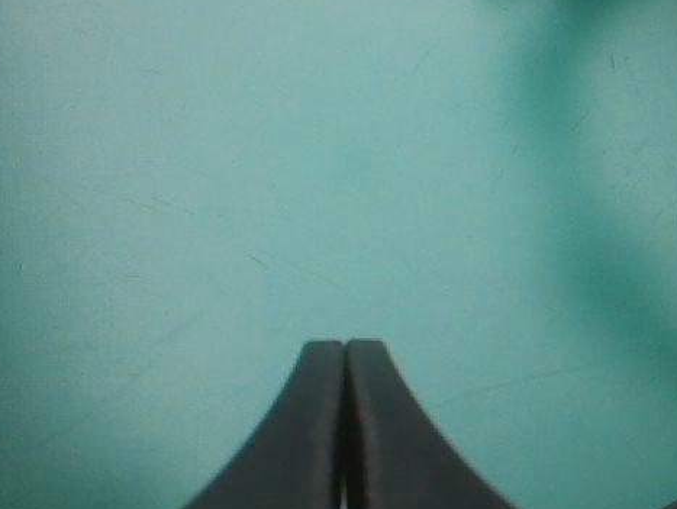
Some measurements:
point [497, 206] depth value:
429 millimeters
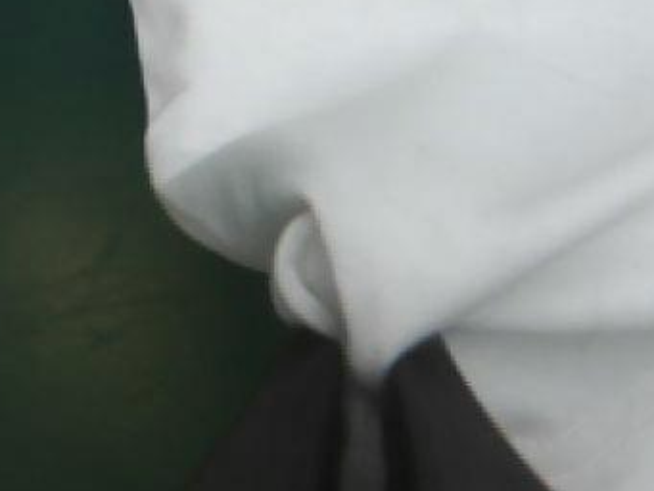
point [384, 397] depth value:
107 millimeters
